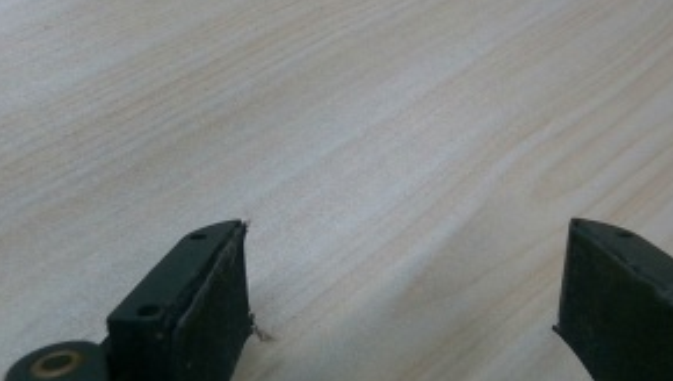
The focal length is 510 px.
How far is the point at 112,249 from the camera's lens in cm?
11.8

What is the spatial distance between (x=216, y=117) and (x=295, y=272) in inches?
1.90

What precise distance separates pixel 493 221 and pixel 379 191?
3.2 cm

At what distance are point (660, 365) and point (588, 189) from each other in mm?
82

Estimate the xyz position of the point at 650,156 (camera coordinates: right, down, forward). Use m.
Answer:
(0.096, -0.010, 0.148)

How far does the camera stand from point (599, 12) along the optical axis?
0.175m

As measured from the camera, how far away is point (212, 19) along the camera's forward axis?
153 millimetres

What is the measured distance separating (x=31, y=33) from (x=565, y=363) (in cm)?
16.4

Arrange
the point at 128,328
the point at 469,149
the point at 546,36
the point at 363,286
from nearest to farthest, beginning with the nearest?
the point at 128,328 → the point at 363,286 → the point at 469,149 → the point at 546,36

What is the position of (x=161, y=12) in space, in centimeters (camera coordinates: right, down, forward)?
(-5.1, -5.1, 15.2)

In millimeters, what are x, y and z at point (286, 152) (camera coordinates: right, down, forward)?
(-13, -10, 135)

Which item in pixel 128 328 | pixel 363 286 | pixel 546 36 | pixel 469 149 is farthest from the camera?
pixel 546 36

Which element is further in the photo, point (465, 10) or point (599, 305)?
point (465, 10)

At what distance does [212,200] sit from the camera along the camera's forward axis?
12.7cm

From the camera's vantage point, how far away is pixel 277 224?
12.6 cm

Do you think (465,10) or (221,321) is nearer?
(221,321)

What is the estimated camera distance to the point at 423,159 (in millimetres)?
139

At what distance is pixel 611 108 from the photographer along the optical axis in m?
0.155

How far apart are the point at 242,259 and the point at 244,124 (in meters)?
0.055

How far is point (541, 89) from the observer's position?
0.156 metres

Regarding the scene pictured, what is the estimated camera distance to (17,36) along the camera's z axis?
0.143 m

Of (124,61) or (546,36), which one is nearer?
(124,61)

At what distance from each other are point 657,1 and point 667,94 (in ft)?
0.146
